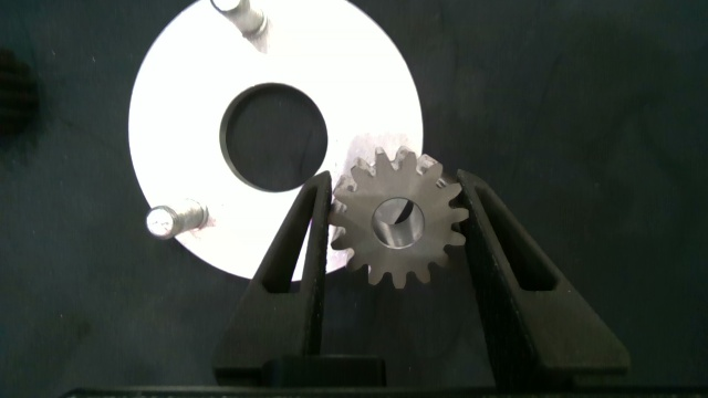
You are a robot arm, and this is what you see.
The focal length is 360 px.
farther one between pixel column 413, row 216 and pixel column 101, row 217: pixel column 101, row 217
